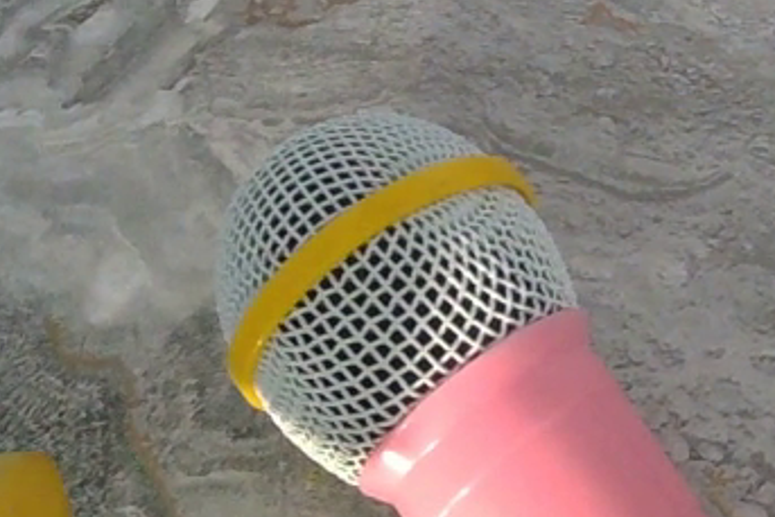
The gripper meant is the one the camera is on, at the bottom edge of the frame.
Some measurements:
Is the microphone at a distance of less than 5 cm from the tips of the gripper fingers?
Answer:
Yes.
